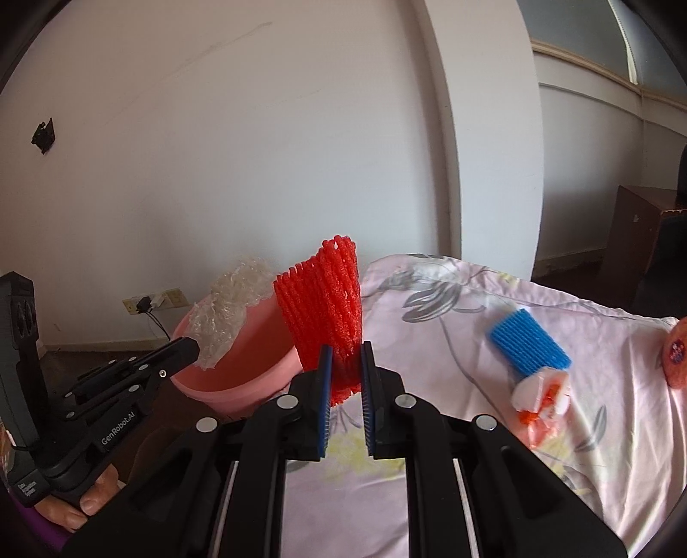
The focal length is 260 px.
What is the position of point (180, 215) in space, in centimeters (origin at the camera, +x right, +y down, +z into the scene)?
(-53.7, -22.2, 72.7)

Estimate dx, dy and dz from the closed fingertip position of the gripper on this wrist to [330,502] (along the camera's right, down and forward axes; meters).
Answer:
(-0.013, 0.139, 0.028)

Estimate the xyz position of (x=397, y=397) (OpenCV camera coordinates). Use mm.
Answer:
(17, 38, 81)

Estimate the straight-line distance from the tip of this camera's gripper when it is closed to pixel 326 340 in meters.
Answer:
0.013

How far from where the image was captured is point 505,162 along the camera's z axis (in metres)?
0.522

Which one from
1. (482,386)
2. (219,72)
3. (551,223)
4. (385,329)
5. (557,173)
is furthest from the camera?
(551,223)

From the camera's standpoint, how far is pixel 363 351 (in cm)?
11.6

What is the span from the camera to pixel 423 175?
667 mm

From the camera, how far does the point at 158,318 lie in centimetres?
98.1

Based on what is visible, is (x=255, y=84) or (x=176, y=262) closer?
(x=255, y=84)

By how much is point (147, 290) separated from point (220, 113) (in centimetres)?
78.4

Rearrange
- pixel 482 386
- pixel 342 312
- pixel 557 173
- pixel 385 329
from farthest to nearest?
pixel 557 173 → pixel 385 329 → pixel 482 386 → pixel 342 312

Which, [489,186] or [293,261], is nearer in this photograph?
[489,186]

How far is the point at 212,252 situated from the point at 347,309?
2.686 feet

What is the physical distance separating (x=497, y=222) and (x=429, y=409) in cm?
69.9

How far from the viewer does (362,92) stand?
541mm

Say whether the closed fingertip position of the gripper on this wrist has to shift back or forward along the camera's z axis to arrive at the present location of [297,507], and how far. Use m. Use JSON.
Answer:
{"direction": "forward", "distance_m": 0.026}

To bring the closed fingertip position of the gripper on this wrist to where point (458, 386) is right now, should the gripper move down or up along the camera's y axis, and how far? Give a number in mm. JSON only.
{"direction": "down", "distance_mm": 62}

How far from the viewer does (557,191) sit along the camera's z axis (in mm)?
761

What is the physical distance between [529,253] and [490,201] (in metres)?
0.236

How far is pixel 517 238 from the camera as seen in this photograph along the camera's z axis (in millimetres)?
643

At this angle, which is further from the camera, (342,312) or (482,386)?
(482,386)

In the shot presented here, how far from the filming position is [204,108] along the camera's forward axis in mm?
539

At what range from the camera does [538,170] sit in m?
0.520

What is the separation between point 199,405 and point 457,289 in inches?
39.18

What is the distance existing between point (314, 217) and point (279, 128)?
27.7cm

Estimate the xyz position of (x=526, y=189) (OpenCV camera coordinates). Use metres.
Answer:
(0.484, -0.250, 0.556)
